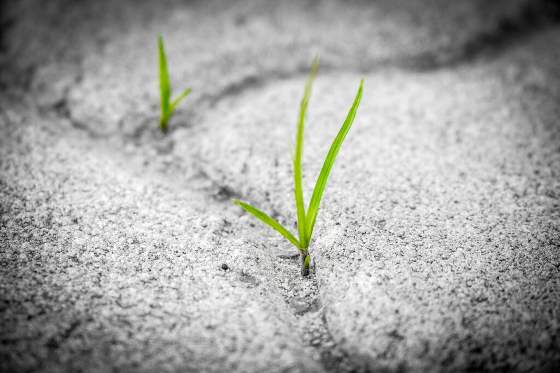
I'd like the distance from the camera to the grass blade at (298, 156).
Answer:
11.3 centimeters
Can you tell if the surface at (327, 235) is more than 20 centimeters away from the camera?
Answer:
no
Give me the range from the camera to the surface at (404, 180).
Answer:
16.0 centimeters
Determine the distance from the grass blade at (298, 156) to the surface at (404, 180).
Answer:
6.5 centimeters
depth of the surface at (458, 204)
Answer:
15.1 centimeters
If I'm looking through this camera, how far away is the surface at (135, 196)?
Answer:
15.5 centimeters
